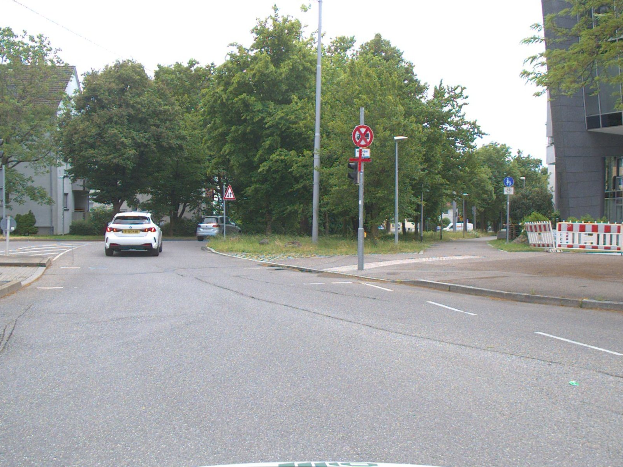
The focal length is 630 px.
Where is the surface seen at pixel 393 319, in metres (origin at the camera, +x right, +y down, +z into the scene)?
(1.21, 1.21, 9.29)

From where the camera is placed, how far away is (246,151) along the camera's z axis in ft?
105

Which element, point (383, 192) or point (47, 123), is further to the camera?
point (47, 123)

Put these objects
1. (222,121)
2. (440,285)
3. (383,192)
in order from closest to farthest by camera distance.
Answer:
(440,285) → (383,192) → (222,121)

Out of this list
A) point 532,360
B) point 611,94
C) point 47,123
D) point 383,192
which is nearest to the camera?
point 532,360

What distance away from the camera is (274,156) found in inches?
1334

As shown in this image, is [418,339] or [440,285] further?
[440,285]

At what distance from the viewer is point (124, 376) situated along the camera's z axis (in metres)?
5.89

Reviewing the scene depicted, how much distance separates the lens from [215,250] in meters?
26.2

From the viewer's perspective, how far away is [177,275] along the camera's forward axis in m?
15.3

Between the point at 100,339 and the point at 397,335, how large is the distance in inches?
145

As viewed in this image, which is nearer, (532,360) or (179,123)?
(532,360)

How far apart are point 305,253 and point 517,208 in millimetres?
19628

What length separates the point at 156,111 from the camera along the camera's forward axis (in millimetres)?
41126

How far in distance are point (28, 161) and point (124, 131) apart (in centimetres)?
949

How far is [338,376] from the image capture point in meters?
5.86

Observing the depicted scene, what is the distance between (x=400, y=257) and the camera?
64.3 ft

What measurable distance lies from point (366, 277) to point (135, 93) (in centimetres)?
2998

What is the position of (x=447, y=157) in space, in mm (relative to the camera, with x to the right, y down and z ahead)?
(9256, -4893, 42922)

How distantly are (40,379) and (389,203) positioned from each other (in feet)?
67.7

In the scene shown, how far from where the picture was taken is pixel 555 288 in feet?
40.6

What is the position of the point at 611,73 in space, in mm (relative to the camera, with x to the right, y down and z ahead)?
(7987, -4065, 16920)

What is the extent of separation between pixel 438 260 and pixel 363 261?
220 cm
